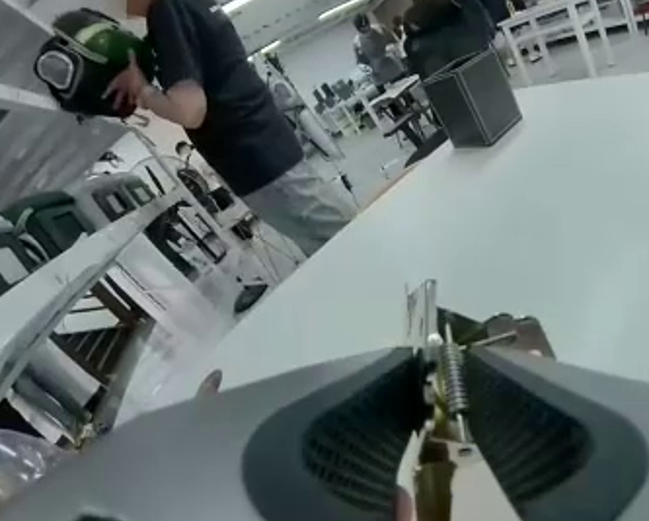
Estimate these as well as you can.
does the surface at (x=466, y=77) sit further than 16 cm away from the lens
Reply YES or NO.

YES

From where this photo was taken, how far away is the surface at (x=521, y=151) (cm)?

28.7 cm

At what distance from the camera does the surface at (x=227, y=219) appear (cm)?

204.0 cm

Please compare the surface at (x=589, y=16) and the surface at (x=616, y=51) and say which is nearer to the camera.

the surface at (x=589, y=16)

Judging by depth only, is the surface at (x=620, y=120) nearer to the viewer than the surface at (x=308, y=43)? Reply YES or NO.

YES

Measure the straight-line distance from the surface at (x=616, y=51) to the surface at (x=620, y=120). In cm, please.

332.8 cm

How much is the distance from the surface at (x=227, y=219) to the surface at (x=308, y=43) (cm)?

435.9 cm

